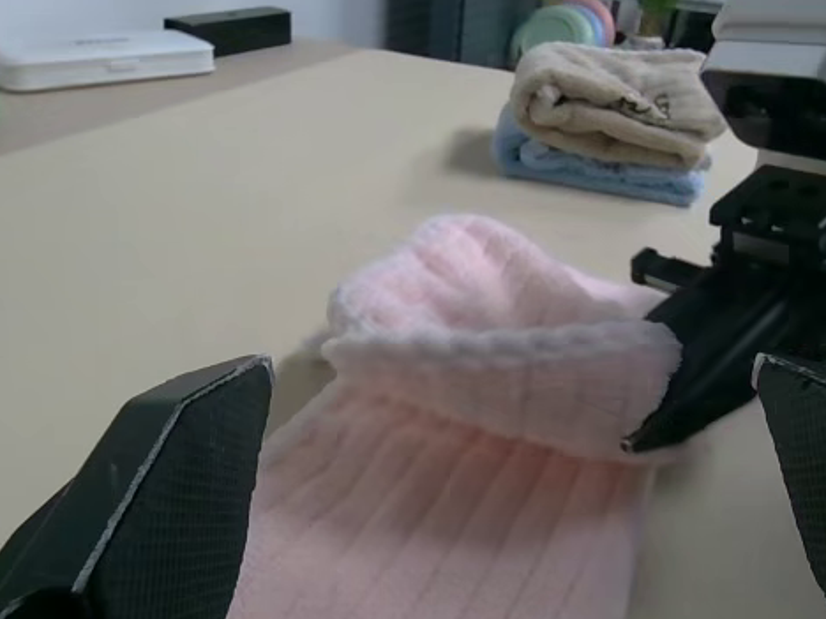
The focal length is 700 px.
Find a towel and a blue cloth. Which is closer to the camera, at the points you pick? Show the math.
Towel: at (436, 575), depth ≈ 19.3 cm
Blue cloth: at (523, 157), depth ≈ 50.6 cm
Comparison: 19.3 < 50.6
Closer to the camera: towel
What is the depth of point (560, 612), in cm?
18.7
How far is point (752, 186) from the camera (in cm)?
21.9
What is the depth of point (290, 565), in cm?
19.1
